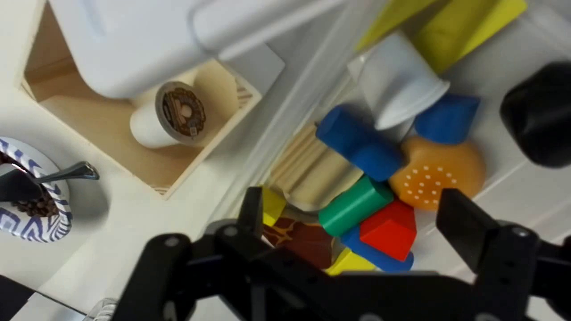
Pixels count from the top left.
Seen from the camera, the green cylindrical block lies at a depth of 254 millimeters.
The width across the green cylindrical block works out to 27 millimeters.
